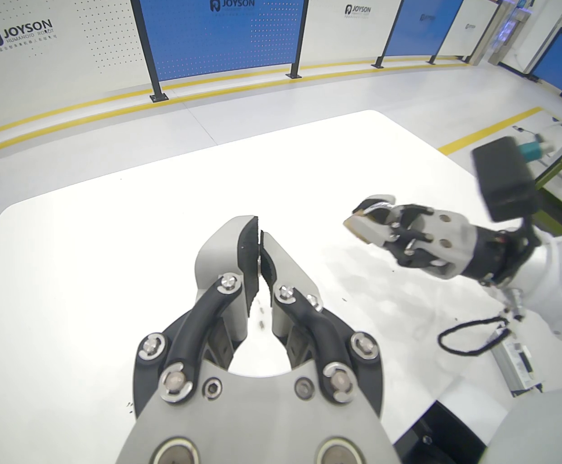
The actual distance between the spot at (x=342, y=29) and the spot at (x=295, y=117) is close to 1.48 m.
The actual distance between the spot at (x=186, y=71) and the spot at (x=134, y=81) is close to 0.44 m.
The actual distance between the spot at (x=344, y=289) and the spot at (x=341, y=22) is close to 3.12 m.
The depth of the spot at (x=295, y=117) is 1.86 m.
